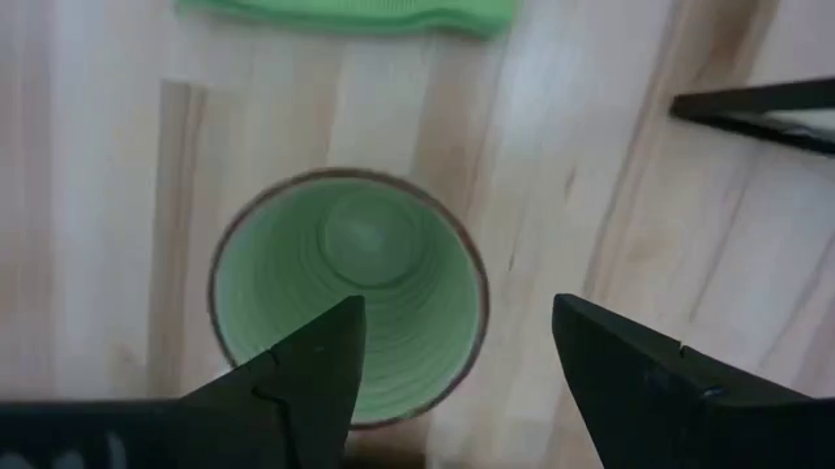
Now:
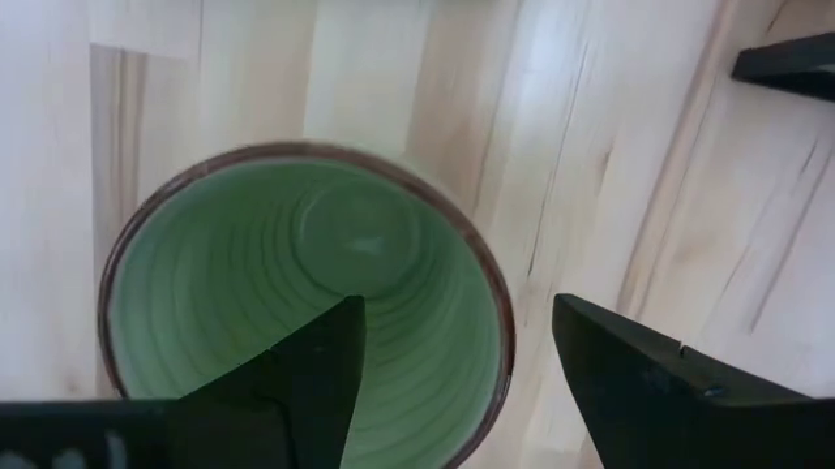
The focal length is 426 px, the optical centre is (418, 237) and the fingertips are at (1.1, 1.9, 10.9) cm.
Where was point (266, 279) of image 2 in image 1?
[300, 270]
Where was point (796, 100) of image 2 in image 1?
[723, 135]
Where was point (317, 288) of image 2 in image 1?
[338, 278]
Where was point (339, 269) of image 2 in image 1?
[357, 261]
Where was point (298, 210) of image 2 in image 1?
[324, 216]
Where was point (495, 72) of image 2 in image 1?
[483, 106]
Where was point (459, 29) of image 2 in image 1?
[456, 71]
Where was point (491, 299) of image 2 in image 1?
[478, 280]
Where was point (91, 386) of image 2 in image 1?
[143, 357]
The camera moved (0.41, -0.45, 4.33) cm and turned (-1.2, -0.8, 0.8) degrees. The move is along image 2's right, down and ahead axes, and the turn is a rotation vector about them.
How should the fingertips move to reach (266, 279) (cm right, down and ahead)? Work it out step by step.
Match in image 1: (300, 270)
Lens distortion: small
Corrected for the turn = (300, 270) rotated by (1.2, 0.8, -0.8) degrees = (307, 263)
Disparity in x = 307 − 266 = 41 px
Pixels from centre = 307 − 418 = -111 px
Depth = (focal length × move right − pixels from centre × move ahead) / disparity = (426 × 0.41 − (-111) × 4.33) / 41 = (174.66 − (-480.63)) / 41 = 655.29 / 41 = 16.0 cm
Right of the camera = (x − centre x) × depth / focal length = (266 − 418) × 16.0 / 426 = -5.7 cm
Down from the camera = (y − centre y) × depth / focal length = (279 − 237) × 16.0 / 426 = 1.6 cm
From the fingertips = (right, down, depth) − fingertips = (-5.7, 1.6, 16.0) − (1.1, 1.9, 10.9) = (-6.8, -0.3, 5.1) cm
Would closing now pinch that exact spot? no
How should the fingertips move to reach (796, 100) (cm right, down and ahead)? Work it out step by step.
Match in image 1: (723, 135)
Lens distortion: small
Corrected for the turn = (723, 135) rotated by (1.2, 0.8, -0.8) degrees = (732, 120)
Disparity in x = 732 − 796 = -64 px
Pixels from centre = 732 − 418 = 314 px
Depth = (focal length × move right − pixels from centre × move ahead) / disparity = (426 × 0.41 − 314 × 4.33) / (-64) = (174.66 − 1359.62) / (-64) = -1184.96 / (-64) = 18.5 cm
Right of the camera ≈ 16.6 cm
Down from the camera ≈ -6.0 cm
From the fingertips = (right, down, depth) − fingertips = (16.6, -6.0, 18.5) − (1.1, 1.9, 10.9) = (15.5, -7.9, 7.6) cm
Would closing now pinch that exact spot? no
